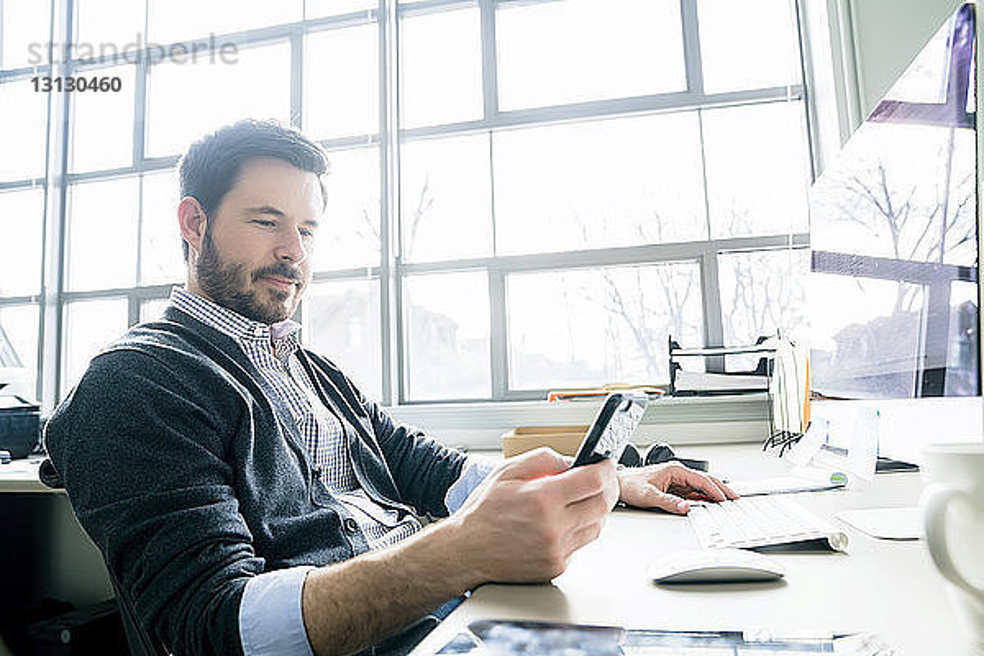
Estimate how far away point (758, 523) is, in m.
0.821
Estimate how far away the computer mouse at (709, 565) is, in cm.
61.8
